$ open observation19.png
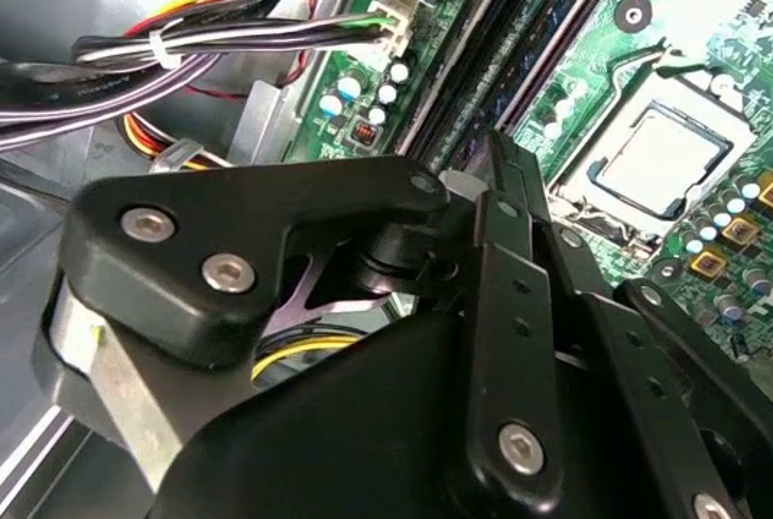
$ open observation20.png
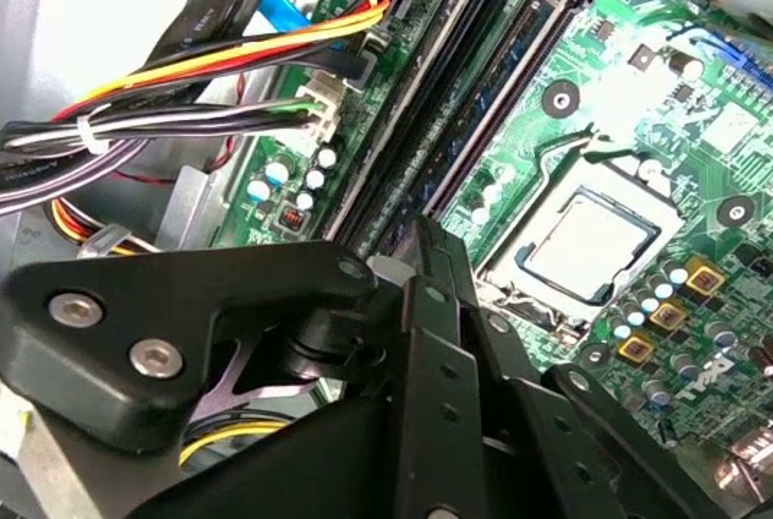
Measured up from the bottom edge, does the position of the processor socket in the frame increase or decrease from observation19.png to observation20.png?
decrease
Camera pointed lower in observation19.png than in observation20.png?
yes
